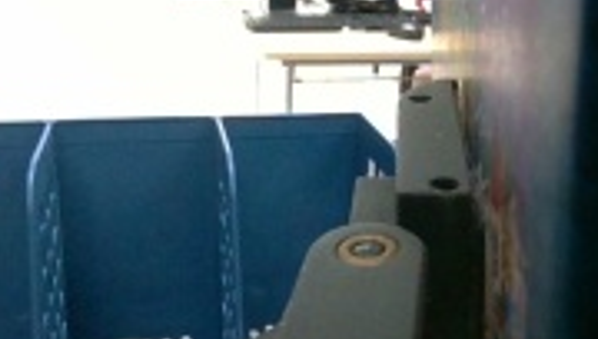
Ranking the surface at 224,124 and the surface at 14,18 by depth, the farther comes out as the surface at 14,18.
In this image, the depth of the surface at 14,151 is roughly 40.2 cm.
The surface at 124,294 appears at a camera distance of 43.6 cm.
Given the surface at 200,317 and the surface at 181,68, the farther one from the lens is the surface at 181,68.
The surface at 14,18 and the surface at 224,124 sit about 156.4 cm from each other.
The depth at the surface at 177,84 is 199.6 cm.
A string stretched from the surface at 14,151 to the surface at 200,317 would measure 13.8 cm.
The real-world distance between the surface at 177,84 and the surface at 181,68 is approximately 4.5 cm.
